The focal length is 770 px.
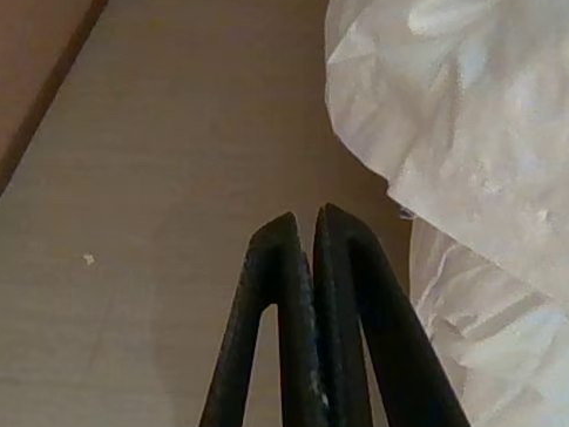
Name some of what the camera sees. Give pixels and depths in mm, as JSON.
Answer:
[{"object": "floor", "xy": [147, 190], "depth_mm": 1349}]

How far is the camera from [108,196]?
1.34 metres

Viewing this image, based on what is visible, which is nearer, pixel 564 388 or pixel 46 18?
pixel 564 388

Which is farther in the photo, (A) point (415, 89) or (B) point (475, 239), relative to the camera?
(A) point (415, 89)

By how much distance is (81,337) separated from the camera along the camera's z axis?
109.1 centimetres

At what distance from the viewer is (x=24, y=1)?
142.9 cm

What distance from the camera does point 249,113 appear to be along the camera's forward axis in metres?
1.54

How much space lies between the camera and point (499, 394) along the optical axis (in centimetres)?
46.2

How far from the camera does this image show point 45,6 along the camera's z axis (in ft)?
5.04

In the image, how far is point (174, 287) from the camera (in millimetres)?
1170

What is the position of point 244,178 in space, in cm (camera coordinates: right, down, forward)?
(-7.3, -5.9, 137.8)

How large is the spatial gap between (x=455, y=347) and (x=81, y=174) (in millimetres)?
1023

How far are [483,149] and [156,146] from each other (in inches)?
41.70

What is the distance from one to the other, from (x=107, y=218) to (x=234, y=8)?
79.4 cm

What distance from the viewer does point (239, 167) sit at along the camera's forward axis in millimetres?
1408

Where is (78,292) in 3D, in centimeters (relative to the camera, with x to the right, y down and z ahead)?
(-31.9, 12.3, 115.7)

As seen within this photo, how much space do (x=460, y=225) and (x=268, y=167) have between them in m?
0.94
